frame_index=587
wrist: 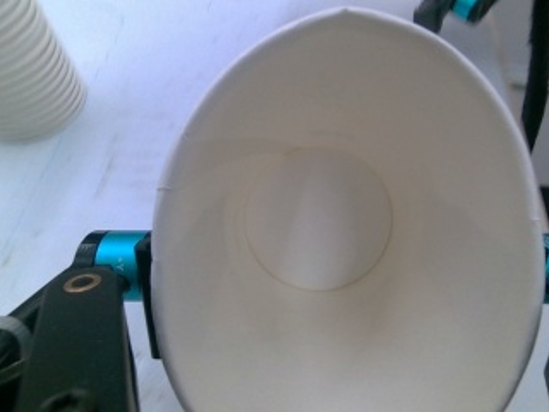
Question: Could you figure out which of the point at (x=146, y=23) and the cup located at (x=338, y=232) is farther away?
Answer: The point at (x=146, y=23).

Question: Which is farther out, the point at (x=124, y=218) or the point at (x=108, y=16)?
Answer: The point at (x=108, y=16).

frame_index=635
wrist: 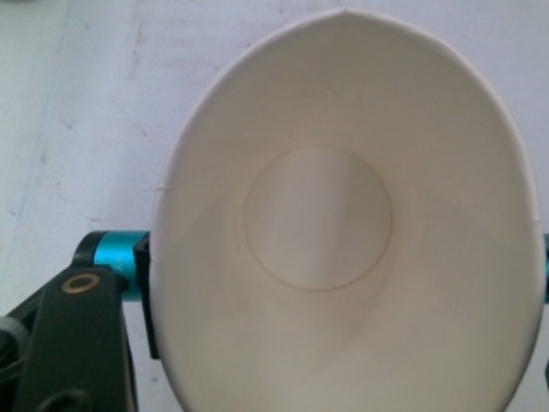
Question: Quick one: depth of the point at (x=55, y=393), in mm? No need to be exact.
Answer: 45mm.

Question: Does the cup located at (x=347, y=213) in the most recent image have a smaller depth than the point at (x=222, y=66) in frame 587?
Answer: Yes.

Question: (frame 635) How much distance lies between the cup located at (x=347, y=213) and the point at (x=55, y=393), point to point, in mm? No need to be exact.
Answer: 85mm.

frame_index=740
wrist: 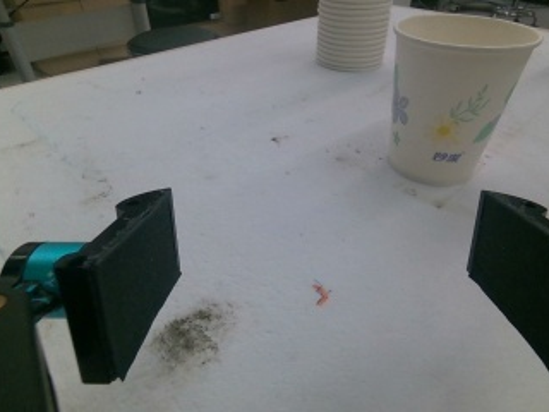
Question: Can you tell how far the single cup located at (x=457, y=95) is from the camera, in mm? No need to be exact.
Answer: 180mm.

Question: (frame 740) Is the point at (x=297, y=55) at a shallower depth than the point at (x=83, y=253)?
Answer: No.

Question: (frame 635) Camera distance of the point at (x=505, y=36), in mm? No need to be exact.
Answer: 185mm.

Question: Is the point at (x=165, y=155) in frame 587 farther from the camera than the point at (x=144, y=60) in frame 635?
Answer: Yes.

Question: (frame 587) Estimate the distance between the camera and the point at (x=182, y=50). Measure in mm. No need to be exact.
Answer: 297mm.

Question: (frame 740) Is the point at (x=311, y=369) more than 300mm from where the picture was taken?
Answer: No.

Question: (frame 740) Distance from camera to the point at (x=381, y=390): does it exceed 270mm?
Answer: No.

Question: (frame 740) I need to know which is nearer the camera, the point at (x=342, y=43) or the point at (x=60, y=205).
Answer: The point at (x=60, y=205).

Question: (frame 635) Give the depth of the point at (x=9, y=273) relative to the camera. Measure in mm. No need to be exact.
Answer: 175mm.

